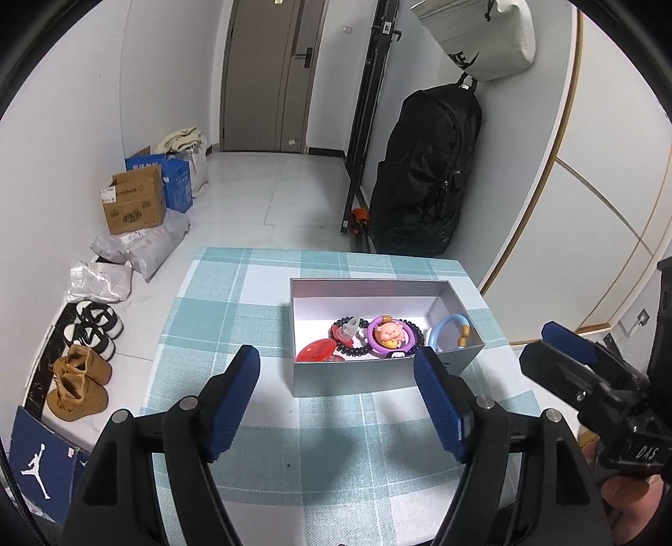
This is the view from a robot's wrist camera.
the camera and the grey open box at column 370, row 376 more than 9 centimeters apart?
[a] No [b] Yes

b

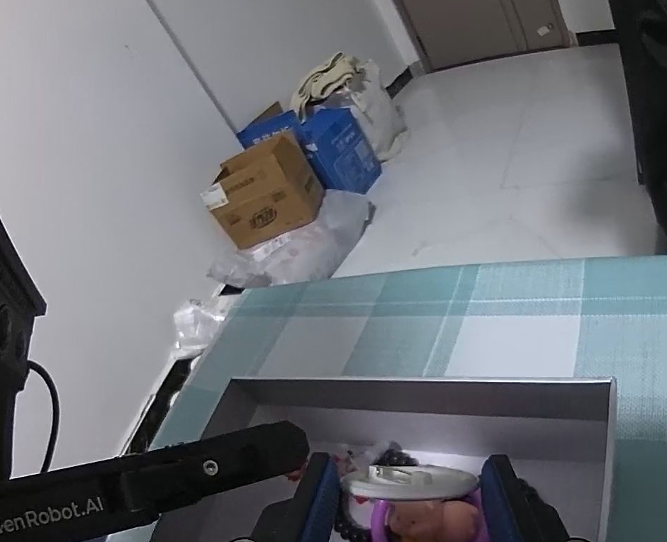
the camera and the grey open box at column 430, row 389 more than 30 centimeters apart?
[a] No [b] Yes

a

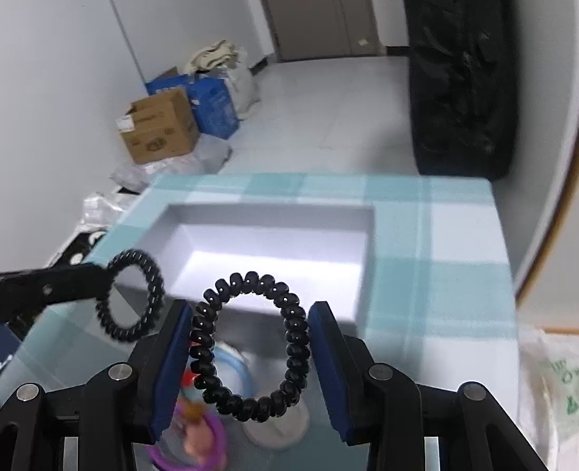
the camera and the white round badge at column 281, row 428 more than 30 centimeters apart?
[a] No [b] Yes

a

